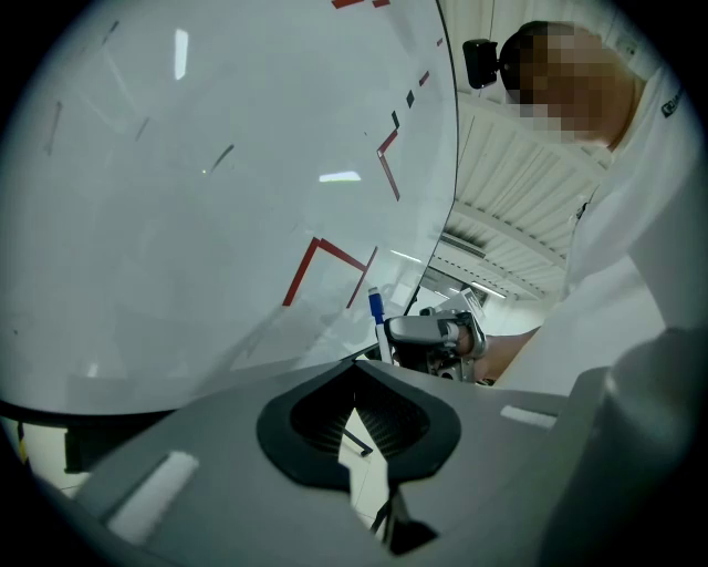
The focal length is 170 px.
The surface at 287,166 and the surface at 280,282 are 105 millimeters apart.
Seen from the camera, of the surface at 280,282 and the surface at 206,330 the further one is the surface at 280,282.
The surface at 287,166 appears at a camera distance of 112 millimeters.
Judging by eye, the surface at 281,132 is 94 millimeters from the camera.
The surface at 315,212 is at a depth of 156 millimeters.
The distance between the lens and the surface at 462,215 is 2112 millimeters.
The image puts the surface at 404,137 at a depth of 214 millimeters.
